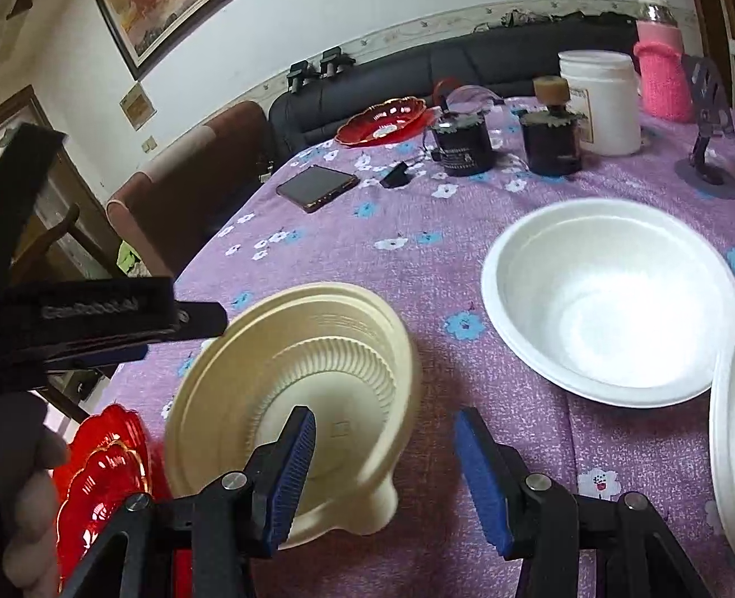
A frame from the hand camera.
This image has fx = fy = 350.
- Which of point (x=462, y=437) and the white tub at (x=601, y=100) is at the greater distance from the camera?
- The white tub at (x=601, y=100).
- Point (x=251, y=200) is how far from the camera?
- Roughly 55cm.
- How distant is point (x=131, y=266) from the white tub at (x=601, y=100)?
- Roughly 287cm.
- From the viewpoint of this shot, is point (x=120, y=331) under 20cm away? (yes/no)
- Yes.
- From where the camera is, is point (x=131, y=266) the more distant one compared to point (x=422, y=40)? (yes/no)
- Yes.
